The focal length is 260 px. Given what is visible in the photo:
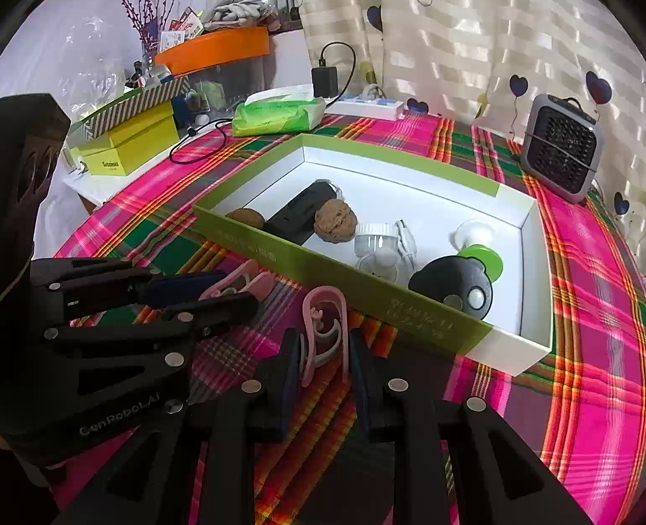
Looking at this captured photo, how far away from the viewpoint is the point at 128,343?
0.236 ft

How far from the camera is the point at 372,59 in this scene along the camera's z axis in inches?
15.84

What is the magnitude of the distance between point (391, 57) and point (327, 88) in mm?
146

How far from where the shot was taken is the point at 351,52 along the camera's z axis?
401mm

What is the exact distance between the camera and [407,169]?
21.8 cm

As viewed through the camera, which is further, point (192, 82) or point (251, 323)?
point (192, 82)

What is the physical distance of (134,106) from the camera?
0.963ft

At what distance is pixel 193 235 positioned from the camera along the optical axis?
0.205 meters

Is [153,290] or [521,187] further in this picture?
[521,187]

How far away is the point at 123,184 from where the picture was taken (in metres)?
0.326

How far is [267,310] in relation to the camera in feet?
0.493

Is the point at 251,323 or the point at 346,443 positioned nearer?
the point at 346,443

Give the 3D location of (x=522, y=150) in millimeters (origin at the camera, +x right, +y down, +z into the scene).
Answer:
(287, -165, 265)

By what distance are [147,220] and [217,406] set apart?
0.810 ft

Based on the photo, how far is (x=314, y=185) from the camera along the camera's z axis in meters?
0.197

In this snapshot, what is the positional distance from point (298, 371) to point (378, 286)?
0.173 feet

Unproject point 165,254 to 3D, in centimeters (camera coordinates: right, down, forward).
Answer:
(-13.3, -0.7, 19.1)

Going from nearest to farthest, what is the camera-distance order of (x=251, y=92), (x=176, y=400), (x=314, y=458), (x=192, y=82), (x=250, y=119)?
(x=176, y=400)
(x=314, y=458)
(x=250, y=119)
(x=192, y=82)
(x=251, y=92)

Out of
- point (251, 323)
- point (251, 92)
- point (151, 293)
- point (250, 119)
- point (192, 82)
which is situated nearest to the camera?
point (151, 293)

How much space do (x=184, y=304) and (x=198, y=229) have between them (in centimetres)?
12.4

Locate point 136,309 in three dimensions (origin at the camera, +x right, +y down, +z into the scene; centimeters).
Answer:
(-13.8, 3.4, 15.4)

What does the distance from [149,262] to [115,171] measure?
33.9 centimetres

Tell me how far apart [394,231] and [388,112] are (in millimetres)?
340
